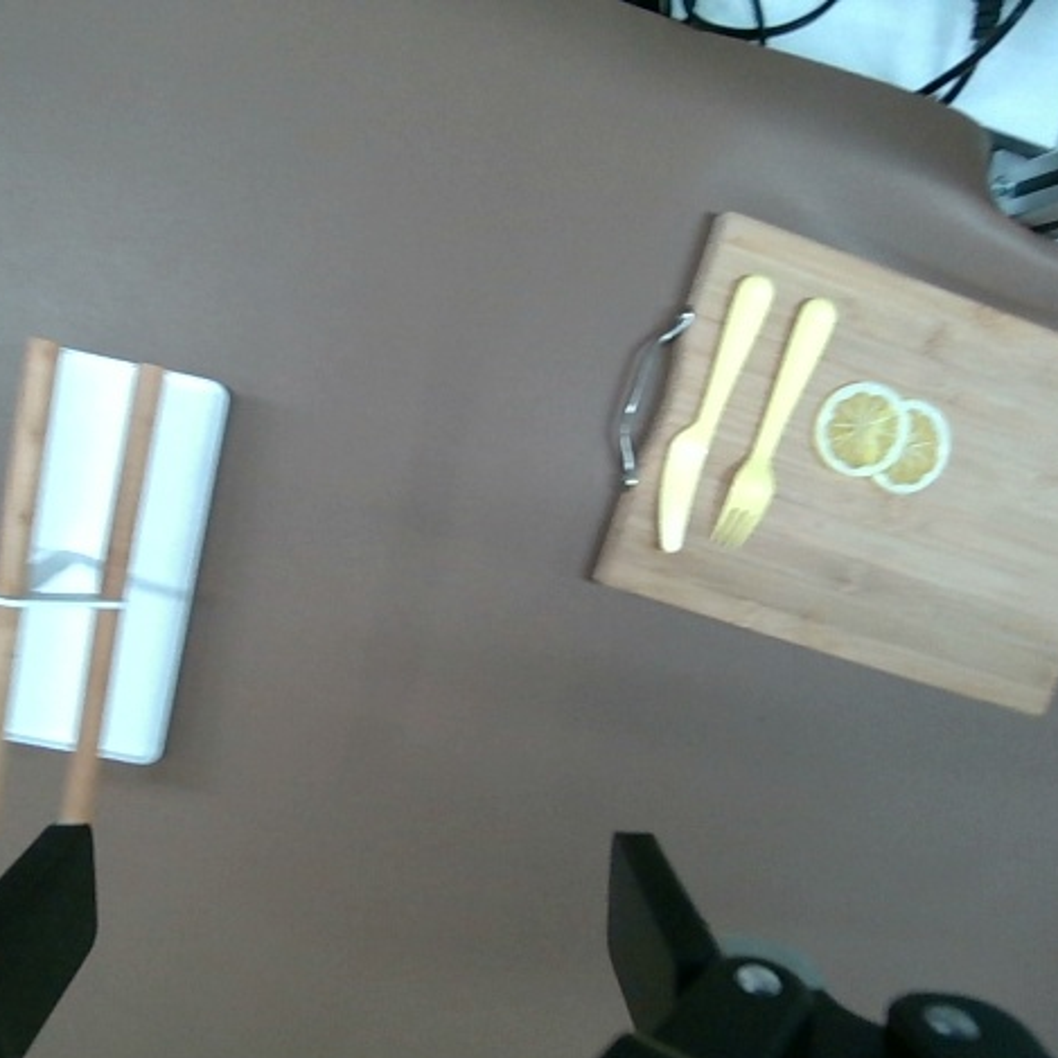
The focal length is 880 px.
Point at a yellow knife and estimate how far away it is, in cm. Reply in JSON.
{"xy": [750, 305], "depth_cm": 52.9}
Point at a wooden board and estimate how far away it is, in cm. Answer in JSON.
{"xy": [955, 585], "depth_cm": 57.6}
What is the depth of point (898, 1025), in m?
0.10
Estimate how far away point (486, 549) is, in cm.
55.3
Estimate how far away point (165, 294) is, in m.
0.51
